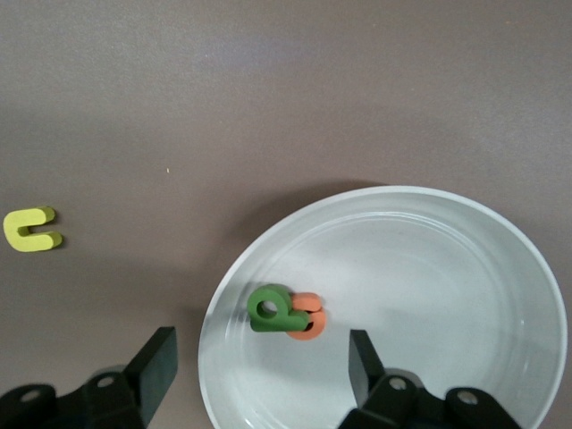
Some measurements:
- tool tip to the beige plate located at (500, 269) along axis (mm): 24
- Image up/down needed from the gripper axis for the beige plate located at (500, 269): up
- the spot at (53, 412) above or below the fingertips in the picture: below
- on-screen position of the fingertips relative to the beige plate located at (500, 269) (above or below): below
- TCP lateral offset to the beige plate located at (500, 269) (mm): 126 to the right
